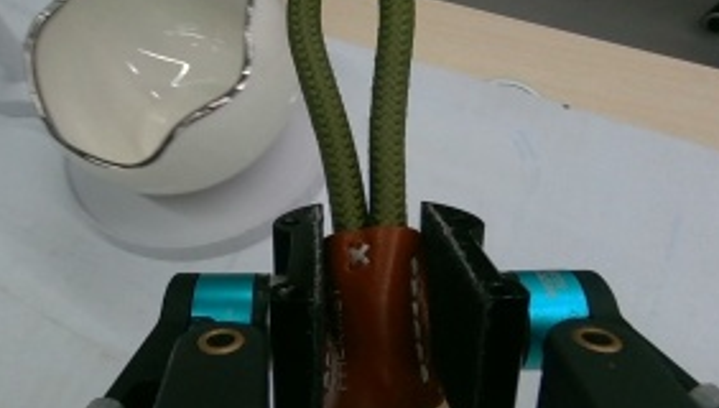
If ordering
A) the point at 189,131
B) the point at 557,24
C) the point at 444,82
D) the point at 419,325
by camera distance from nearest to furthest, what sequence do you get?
the point at 419,325, the point at 189,131, the point at 444,82, the point at 557,24

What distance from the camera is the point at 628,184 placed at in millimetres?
306

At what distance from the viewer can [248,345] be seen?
0.067 meters

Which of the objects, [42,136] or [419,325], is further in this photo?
[42,136]

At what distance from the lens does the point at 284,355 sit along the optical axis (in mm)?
76

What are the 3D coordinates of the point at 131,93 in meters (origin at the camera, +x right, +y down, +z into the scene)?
(-0.134, -0.065, 0.318)

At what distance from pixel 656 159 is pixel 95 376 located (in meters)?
0.317

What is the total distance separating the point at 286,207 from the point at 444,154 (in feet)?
0.316

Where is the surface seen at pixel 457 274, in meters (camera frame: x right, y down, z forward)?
(0.014, 0.010, 0.083)

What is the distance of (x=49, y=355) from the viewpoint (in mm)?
273

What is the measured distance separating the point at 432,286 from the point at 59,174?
314 millimetres

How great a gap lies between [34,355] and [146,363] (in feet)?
0.824

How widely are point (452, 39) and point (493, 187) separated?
0.139 m

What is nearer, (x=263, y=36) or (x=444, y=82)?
(x=263, y=36)

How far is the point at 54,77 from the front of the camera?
276 millimetres

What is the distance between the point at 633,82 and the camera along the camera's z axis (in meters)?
0.367

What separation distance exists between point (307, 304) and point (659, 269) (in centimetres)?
25.7

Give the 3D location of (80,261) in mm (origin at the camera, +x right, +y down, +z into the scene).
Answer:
(-158, 32, 301)

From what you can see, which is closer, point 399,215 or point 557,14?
point 399,215

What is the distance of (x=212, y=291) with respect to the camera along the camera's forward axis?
84 millimetres

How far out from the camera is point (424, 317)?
0.310 ft

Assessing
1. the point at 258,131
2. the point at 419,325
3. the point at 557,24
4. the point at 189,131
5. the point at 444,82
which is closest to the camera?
the point at 419,325

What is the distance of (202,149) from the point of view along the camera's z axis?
24.4 centimetres
